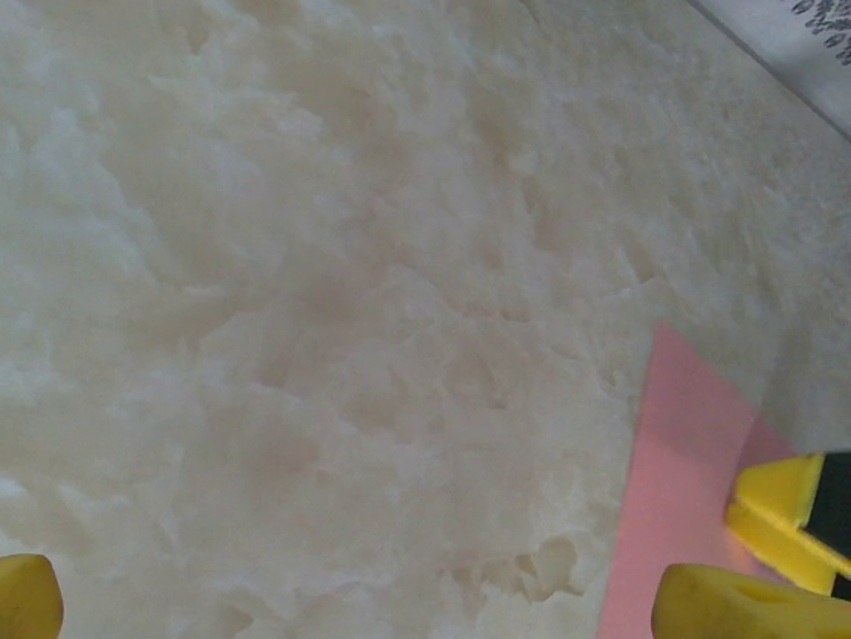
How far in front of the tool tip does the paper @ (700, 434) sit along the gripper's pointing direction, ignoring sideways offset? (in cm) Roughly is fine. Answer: Estimated 24 cm.
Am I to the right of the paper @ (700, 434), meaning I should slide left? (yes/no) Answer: no
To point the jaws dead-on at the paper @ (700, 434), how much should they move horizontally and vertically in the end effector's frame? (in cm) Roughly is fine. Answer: It's 21 cm right and 12 cm down in the gripper's frame.
